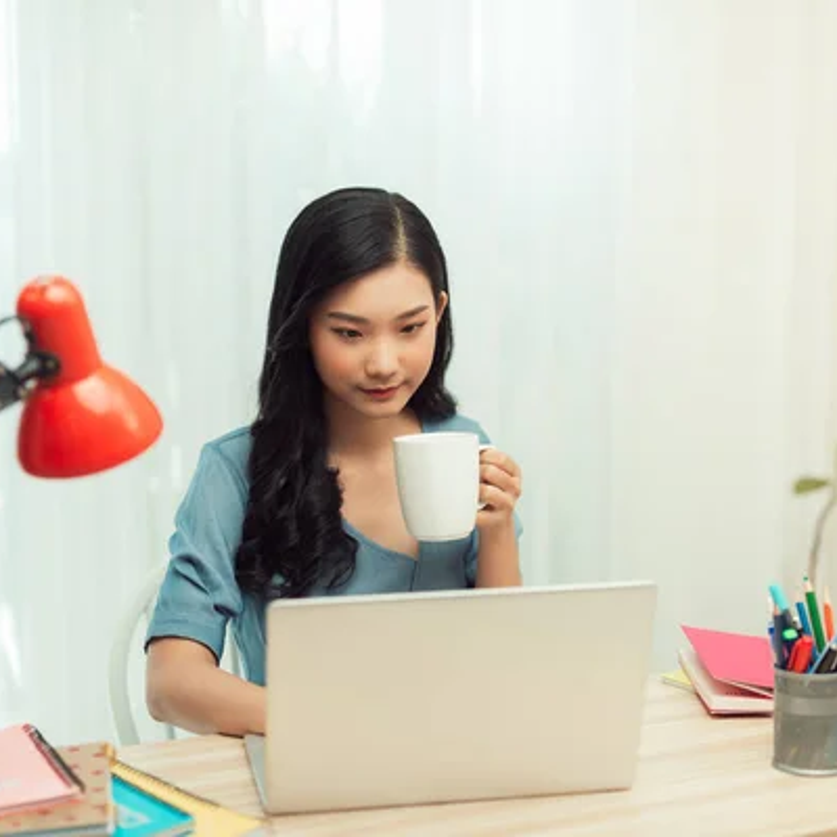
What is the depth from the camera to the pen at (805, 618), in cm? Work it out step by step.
Edges: (796, 602), (814, 635)
True span parallel to the image plane ≈ 3.4 cm
Span in the image = √((814 - 796)² + (635 - 602)²) = 38 px
Focal length ≈ 1250 px
Depth = focal length × true span / span in the image = 1250 × 3.4 / 38 = 111.8 cm
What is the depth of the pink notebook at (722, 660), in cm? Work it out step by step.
Edges: (688, 643), (772, 654)
True span parallel to the image plane ≈ 9.2 cm
Span in the image = √((772 - 688)² + (654 - 643)²) = 85 px
Depth = focal length × true span / span in the image = 1250 × 9.2 / 85 = 135.3 cm
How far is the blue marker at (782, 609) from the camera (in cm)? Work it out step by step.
Edges: (771, 584), (794, 628)
True span parallel to the image plane ≈ 4.5 cm
Span in the image = √((794 - 771)² + (628 - 584)²) = 50 px
Depth = focal length × true span / span in the image = 1250 × 4.5 / 50 = 112.5 cm
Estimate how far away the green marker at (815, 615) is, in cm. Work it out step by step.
Edges: (806, 576), (822, 651)
True span parallel to the image plane ≈ 6.9 cm
Span in the image = √((822 - 806)² + (651 - 576)²) = 77 px
Depth = focal length × true span / span in the image = 1250 × 6.9 / 77 = 112.0 cm
